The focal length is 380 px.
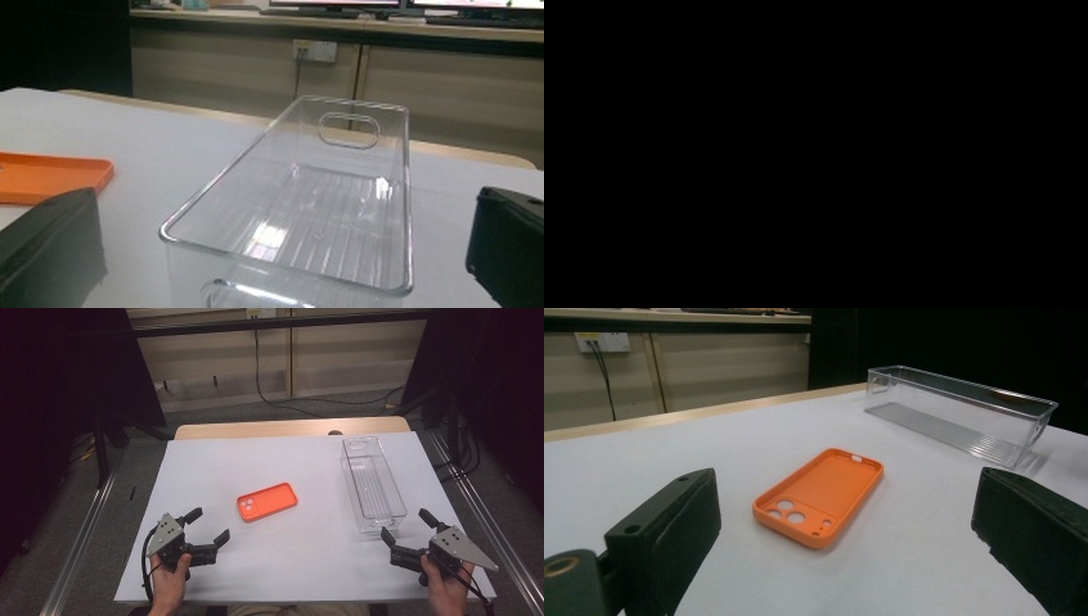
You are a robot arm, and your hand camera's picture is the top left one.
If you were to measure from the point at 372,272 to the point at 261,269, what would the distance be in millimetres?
130

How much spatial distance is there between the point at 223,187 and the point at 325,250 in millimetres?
97

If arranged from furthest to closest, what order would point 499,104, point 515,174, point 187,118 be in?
point 499,104
point 187,118
point 515,174

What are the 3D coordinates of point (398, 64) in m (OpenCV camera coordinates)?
(0.473, -0.334, 1.464)

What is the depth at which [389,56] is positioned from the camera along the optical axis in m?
1.464

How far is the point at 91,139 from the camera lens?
1.430 feet

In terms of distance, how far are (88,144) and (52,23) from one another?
124.0 cm

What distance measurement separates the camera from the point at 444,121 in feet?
4.877

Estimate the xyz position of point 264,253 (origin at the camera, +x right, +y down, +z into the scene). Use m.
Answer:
(-0.005, 0.069, 0.256)

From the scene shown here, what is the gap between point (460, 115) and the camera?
145.9cm

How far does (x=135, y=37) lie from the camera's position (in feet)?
5.654

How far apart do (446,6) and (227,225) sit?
5.576 ft

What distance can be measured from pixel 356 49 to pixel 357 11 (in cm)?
38.7

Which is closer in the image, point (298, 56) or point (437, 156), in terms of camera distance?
point (437, 156)

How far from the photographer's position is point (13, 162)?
1.173 ft

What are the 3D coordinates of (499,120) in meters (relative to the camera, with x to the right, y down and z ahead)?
(0.833, -0.121, 1.428)

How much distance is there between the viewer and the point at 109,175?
343mm

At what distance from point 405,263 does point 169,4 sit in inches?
87.88

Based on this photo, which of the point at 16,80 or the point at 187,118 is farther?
the point at 16,80

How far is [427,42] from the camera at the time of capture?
1.403 meters

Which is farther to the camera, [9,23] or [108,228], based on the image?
[9,23]

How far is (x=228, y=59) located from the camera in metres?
1.629

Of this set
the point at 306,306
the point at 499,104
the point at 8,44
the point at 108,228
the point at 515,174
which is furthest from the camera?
the point at 499,104
